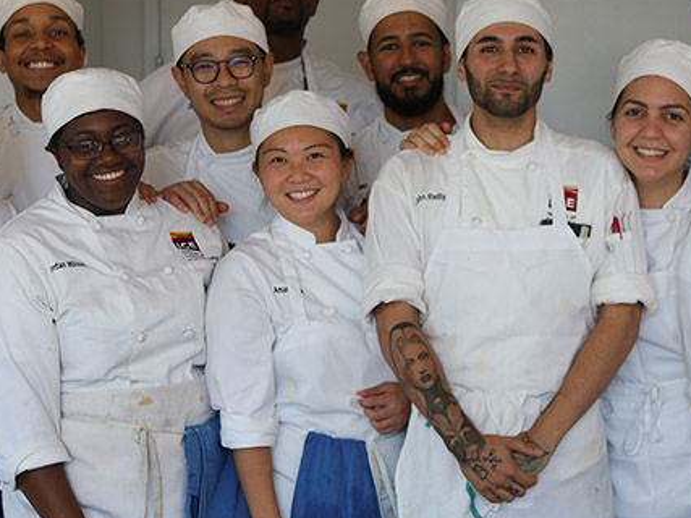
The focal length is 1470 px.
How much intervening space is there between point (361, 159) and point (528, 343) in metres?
0.81

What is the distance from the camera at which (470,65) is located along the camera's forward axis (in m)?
3.15

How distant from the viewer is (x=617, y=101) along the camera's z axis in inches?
128

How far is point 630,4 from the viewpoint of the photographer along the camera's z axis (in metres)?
5.04

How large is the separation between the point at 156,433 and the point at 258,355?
0.85ft

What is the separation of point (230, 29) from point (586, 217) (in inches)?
37.7

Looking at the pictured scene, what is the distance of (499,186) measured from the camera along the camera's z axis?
10.1ft

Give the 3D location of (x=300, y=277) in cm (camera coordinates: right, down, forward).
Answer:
(-10, 4, 313)

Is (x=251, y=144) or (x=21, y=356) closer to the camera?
(x=21, y=356)

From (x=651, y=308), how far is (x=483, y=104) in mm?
571

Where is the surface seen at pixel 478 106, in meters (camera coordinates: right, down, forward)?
(0.28, -0.33, 3.14)

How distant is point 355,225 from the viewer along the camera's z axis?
3.29 meters

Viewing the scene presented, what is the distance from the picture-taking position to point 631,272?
3.03m

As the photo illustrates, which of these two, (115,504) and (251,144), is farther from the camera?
(251,144)

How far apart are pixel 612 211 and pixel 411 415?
60 centimetres

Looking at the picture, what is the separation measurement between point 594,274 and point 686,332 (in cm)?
24

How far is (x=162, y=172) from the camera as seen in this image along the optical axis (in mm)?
3563

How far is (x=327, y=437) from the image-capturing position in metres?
3.08

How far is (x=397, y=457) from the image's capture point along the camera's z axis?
313 centimetres

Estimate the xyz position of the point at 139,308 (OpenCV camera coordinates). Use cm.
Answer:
(-41, 10, 297)
